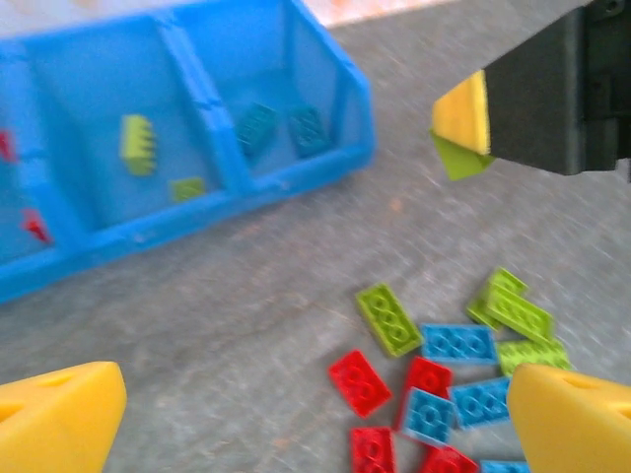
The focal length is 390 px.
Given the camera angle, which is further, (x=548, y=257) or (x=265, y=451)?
(x=548, y=257)

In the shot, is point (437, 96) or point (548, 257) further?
point (437, 96)

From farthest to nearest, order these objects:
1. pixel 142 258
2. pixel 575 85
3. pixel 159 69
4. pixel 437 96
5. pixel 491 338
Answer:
pixel 437 96
pixel 159 69
pixel 142 258
pixel 491 338
pixel 575 85

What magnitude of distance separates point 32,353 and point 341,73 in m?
0.40

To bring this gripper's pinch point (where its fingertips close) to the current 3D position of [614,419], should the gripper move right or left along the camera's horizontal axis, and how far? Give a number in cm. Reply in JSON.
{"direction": "right", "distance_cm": 5.0}

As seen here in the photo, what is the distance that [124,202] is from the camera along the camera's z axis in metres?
0.43

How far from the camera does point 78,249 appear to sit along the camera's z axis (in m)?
0.34

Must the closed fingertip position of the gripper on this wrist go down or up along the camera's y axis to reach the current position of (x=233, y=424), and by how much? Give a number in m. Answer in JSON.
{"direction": "down", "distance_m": 0.123}

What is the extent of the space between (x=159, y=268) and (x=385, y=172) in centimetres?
27.8

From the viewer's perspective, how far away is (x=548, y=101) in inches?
5.80

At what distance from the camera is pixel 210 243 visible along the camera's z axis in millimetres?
409

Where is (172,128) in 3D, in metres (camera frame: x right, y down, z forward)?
(-0.174, -0.136, 0.483)

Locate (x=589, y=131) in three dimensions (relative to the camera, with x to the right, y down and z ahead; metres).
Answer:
(0.106, -0.041, 0.147)

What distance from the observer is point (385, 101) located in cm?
53.1

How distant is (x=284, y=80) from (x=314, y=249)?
0.876 feet

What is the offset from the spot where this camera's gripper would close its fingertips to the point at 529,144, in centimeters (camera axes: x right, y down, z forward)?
(8.8, -7.3, 6.3)

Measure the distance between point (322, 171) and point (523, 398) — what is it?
34.0 centimetres

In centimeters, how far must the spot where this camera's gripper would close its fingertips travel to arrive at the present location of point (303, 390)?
26.6

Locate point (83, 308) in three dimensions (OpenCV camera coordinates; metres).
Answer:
(-0.217, 0.068, 0.367)

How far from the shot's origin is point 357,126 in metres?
0.41

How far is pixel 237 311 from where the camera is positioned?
37.3 centimetres

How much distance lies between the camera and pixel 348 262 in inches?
15.96

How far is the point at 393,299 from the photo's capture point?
36.4 cm

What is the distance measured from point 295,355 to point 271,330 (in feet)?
0.11

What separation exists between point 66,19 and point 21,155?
27.8cm

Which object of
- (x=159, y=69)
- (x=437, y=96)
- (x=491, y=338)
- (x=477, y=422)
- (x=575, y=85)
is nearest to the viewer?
(x=575, y=85)

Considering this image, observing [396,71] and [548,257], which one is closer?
[548,257]
